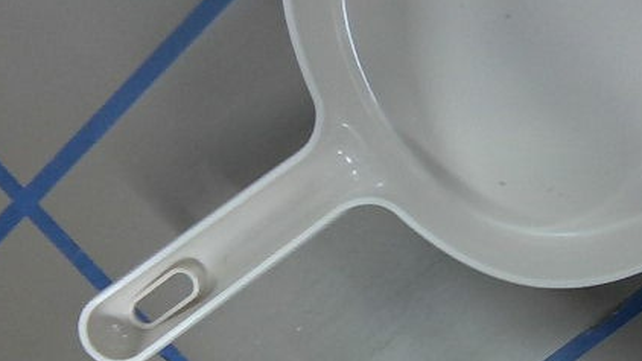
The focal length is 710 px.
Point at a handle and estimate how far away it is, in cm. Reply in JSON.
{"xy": [233, 245], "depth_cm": 29.1}
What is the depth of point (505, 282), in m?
0.358
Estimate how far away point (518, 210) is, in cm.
34.5
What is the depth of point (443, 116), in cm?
33.7
